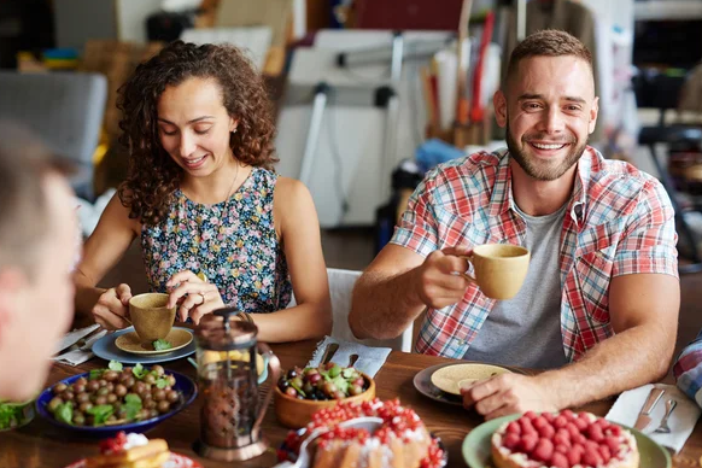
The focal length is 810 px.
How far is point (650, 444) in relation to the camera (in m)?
1.12

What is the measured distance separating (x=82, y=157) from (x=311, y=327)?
2670mm

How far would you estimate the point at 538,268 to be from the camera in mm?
1820

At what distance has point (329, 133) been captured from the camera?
5478 millimetres

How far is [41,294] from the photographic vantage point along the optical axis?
0.72m

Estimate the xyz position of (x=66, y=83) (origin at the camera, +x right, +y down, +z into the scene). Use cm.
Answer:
(-144, -76, 415)

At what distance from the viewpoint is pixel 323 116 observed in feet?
17.9

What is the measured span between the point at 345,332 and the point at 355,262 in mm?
2790

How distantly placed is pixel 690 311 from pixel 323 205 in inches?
101

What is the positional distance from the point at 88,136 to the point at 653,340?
10.6 feet

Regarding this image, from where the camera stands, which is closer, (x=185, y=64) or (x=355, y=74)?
(x=185, y=64)

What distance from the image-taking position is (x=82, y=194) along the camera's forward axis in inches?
152

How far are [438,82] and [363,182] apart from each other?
918 mm

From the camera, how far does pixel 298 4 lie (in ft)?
21.7

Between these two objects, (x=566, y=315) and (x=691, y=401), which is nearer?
(x=691, y=401)

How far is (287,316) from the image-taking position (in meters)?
1.70

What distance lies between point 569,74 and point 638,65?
241 inches

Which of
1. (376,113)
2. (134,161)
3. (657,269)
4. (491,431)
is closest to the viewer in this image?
(491,431)

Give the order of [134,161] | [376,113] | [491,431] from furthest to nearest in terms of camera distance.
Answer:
1. [376,113]
2. [134,161]
3. [491,431]

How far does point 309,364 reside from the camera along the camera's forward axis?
1.47m

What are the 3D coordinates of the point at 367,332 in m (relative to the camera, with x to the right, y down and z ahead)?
(0.04, 0.21, 1.75)

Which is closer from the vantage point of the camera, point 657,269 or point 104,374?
point 104,374

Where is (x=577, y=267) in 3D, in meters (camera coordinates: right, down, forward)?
(0.49, 0.07, 1.76)
